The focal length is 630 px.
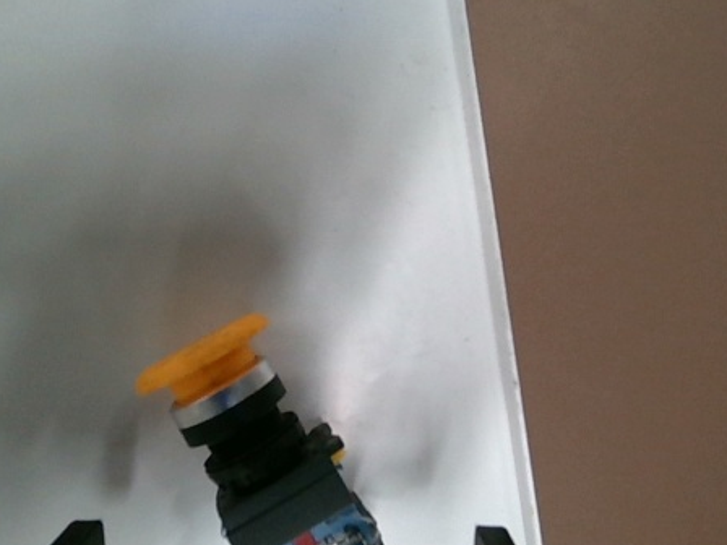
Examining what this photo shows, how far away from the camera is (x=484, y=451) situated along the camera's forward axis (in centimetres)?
19.5

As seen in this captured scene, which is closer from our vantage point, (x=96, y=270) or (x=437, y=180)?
(x=96, y=270)

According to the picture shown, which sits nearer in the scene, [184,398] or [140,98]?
[184,398]

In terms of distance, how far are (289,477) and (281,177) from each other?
3.44 inches

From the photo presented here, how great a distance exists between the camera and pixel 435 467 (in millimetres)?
191

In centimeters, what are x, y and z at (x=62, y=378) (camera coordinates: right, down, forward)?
(-8.6, 3.0, 17.3)

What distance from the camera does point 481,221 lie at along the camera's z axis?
0.656ft

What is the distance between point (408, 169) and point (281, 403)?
0.266 feet

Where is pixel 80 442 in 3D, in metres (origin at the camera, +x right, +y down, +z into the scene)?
(-0.081, 0.048, 0.173)

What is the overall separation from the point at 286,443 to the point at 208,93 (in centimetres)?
10.5

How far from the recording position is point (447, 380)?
0.19 m

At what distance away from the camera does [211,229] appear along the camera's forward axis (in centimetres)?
18.5

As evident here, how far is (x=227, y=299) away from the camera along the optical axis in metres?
0.18

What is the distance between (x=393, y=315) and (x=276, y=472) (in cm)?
6.0

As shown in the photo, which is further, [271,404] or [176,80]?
[176,80]

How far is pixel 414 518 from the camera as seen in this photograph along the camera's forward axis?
0.19m

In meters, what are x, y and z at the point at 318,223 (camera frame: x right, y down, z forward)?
(-0.014, -0.015, 0.190)

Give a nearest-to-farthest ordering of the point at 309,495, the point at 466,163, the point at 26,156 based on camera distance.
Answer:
the point at 309,495 < the point at 26,156 < the point at 466,163

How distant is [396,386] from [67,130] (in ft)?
0.40

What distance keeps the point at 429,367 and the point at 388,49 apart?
0.325ft

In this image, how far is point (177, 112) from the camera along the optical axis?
0.19 metres

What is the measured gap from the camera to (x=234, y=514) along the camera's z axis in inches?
6.02

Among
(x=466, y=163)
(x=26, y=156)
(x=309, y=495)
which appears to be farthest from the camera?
(x=466, y=163)
